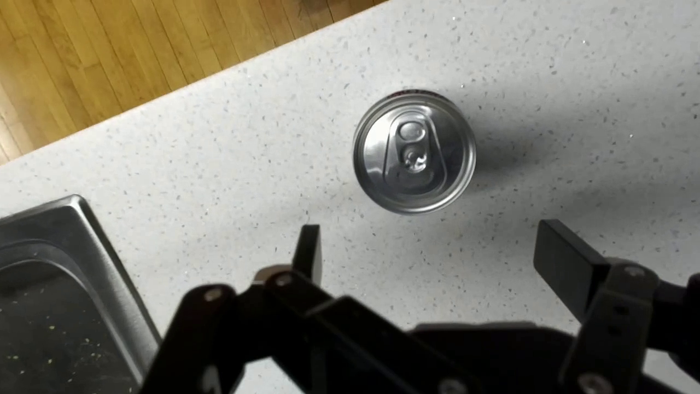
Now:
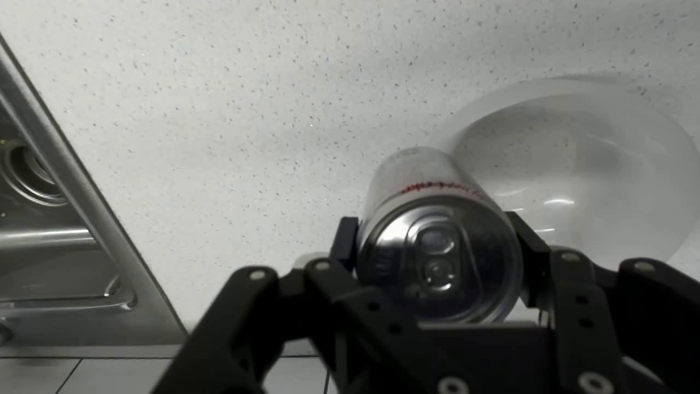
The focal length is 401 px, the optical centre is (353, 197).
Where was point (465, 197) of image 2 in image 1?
moved
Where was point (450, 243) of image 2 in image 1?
moved
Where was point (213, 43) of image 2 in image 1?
hidden
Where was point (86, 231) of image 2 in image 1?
out of view
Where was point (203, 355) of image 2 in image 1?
on the gripper
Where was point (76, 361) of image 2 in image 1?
out of view
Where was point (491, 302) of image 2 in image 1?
moved
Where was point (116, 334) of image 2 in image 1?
out of view
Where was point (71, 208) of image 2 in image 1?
out of view
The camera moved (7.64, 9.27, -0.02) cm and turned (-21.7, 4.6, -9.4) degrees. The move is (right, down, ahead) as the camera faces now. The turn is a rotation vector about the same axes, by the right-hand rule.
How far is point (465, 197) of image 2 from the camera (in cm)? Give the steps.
Same point in image 1: it moved, so can't triangulate
Depth ≈ 12.7 cm
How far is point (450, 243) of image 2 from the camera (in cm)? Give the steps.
Same point in image 1: it moved, so can't triangulate
Depth ≈ 12.9 cm
